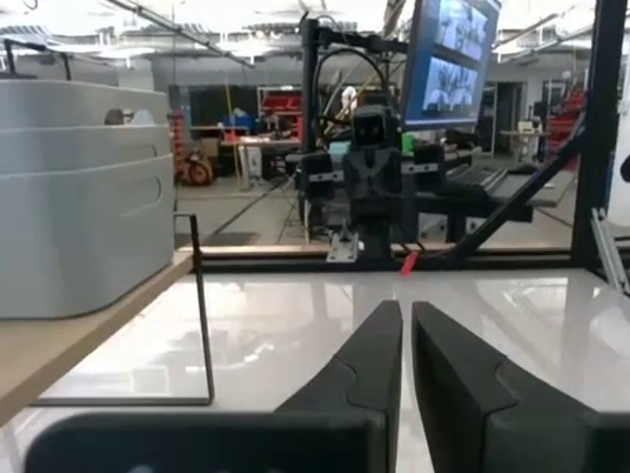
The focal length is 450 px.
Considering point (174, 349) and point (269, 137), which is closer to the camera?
point (174, 349)

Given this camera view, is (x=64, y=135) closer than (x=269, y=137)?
Yes

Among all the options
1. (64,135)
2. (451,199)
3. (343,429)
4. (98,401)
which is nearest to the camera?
(343,429)

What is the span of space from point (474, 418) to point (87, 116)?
0.257 meters

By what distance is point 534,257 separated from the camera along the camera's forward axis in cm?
70.8

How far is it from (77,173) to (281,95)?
4238mm

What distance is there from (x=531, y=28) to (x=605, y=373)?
4172 millimetres

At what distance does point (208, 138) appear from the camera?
14.506ft

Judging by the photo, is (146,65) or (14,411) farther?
(146,65)

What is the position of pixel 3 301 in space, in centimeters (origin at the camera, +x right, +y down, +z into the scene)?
(-17.6, 3.7, 27.4)

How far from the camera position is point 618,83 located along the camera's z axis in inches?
24.83

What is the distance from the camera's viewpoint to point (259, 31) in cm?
422.1

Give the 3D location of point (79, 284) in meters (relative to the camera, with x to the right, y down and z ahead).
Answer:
(-0.134, 0.028, 0.273)

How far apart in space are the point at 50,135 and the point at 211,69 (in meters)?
4.471

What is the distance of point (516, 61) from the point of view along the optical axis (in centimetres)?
386.5

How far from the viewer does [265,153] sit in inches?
171.69

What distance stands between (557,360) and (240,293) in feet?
1.409

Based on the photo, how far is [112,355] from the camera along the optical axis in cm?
50.9

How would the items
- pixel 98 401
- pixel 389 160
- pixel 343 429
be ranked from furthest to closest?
1. pixel 389 160
2. pixel 98 401
3. pixel 343 429

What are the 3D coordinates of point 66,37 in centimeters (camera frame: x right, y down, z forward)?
(-226.9, -183.4, 439.6)

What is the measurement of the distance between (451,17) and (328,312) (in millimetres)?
769

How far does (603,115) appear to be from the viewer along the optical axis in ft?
2.121

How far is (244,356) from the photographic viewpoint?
496 mm
